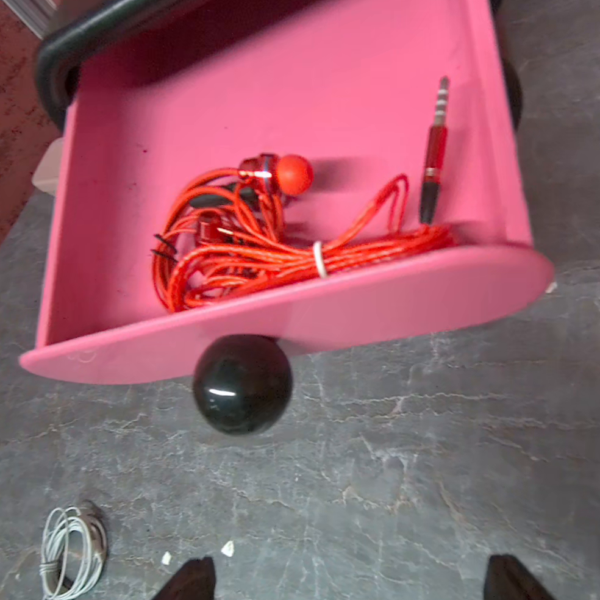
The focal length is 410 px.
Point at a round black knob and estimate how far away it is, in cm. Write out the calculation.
Pixel: (243, 382)
Opposite edges: (192, 384), (291, 384)
Size in pixels = 291 - 192 = 99 px
Actual size ~ 2.9 cm
Depth = focal length * actual size / size in pixels = 410 * 2.9 / 99 = 12.0 cm
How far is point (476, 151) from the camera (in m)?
0.13
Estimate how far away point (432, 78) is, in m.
0.14
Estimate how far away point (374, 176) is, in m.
0.15
